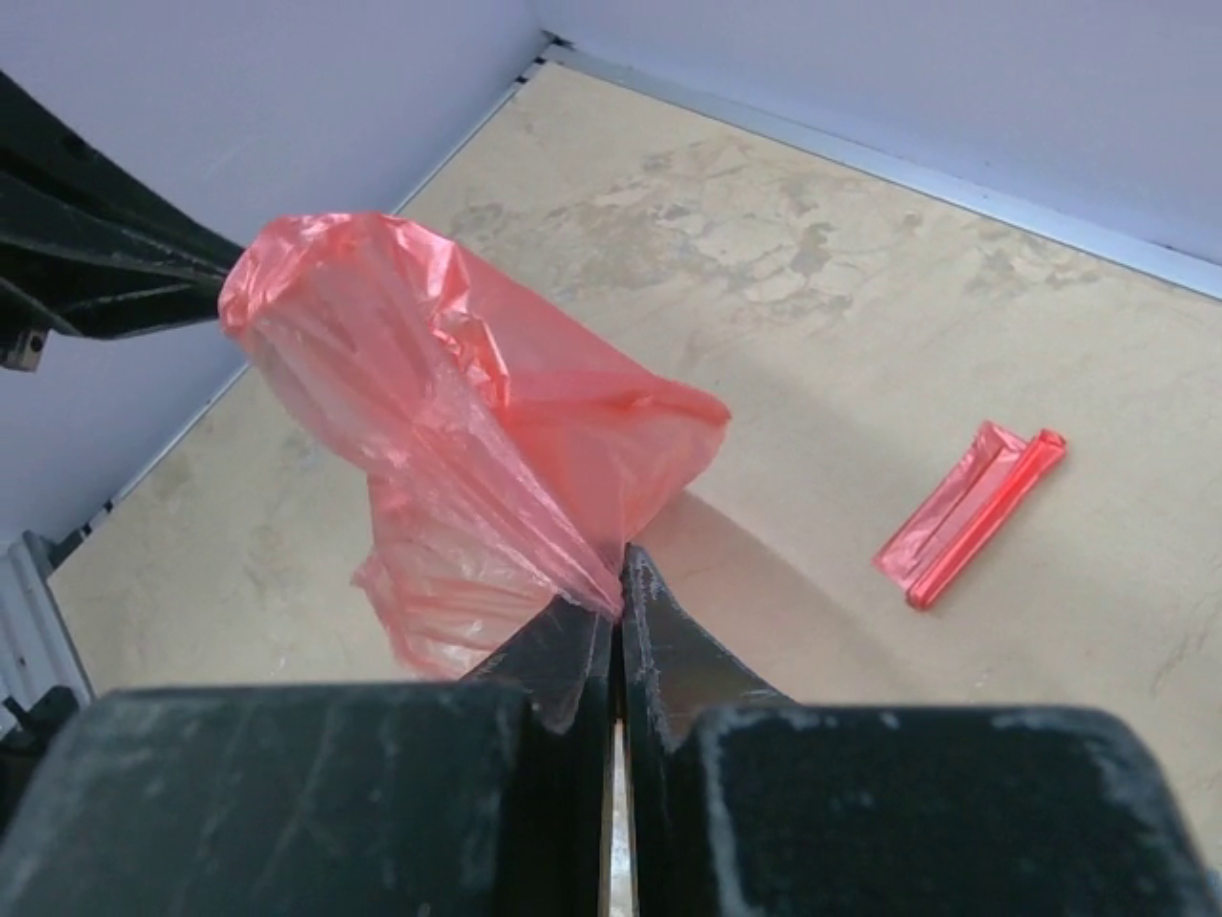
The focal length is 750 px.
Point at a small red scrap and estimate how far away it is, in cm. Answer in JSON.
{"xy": [1003, 467], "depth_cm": 42.8}
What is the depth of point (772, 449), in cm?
48.8
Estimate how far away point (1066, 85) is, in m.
0.433
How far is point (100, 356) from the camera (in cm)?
68.9
